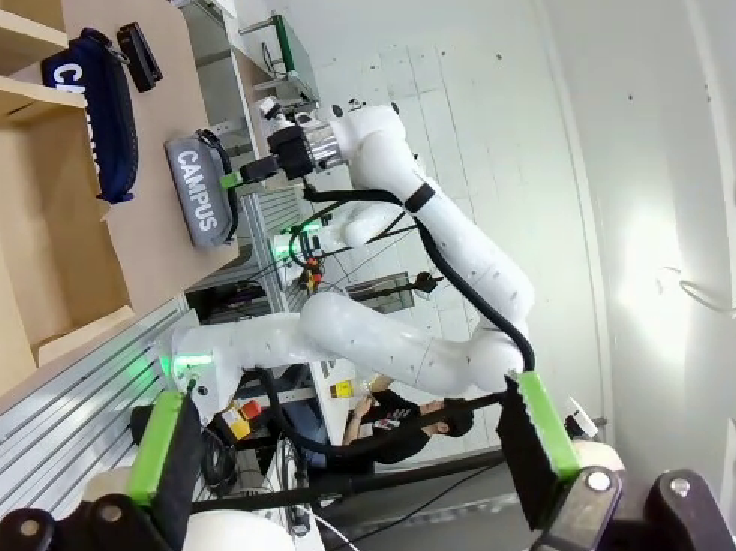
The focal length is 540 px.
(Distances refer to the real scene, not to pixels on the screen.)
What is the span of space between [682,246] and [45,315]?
2.555 metres

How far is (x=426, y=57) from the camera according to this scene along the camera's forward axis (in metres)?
3.175

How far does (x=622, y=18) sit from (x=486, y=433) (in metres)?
2.743

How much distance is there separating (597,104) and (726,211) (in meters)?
1.150

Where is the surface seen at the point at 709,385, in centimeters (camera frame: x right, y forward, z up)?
(166.9, 225.1, -54.2)

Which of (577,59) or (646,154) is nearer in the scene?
(646,154)

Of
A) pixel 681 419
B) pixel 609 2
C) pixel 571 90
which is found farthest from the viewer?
pixel 571 90

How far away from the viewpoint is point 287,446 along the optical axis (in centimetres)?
136.0

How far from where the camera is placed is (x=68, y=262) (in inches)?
20.02

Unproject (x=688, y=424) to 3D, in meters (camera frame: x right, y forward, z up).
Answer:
(1.736, 2.505, -0.806)

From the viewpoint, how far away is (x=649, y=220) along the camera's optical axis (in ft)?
8.385

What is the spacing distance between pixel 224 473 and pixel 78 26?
0.945 m

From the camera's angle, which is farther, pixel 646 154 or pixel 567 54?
pixel 567 54

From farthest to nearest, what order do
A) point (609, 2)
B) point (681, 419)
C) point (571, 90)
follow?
point (571, 90)
point (681, 419)
point (609, 2)

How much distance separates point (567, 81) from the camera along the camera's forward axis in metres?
3.043

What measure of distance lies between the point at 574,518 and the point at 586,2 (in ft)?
9.855

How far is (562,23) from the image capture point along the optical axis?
2824mm

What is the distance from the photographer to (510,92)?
3216 millimetres

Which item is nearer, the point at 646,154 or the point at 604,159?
the point at 646,154

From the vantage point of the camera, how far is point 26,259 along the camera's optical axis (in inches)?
18.72

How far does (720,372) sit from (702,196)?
810 mm

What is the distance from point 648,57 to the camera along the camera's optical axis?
2080mm

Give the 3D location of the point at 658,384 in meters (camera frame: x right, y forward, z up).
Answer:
(1.696, 2.816, -0.635)
